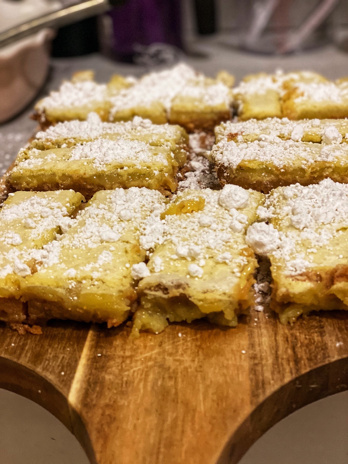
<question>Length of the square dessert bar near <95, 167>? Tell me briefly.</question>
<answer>About 7.2 centimeters, I think.</answer>
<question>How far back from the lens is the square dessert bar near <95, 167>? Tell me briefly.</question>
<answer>Around 28.3 centimeters.</answer>
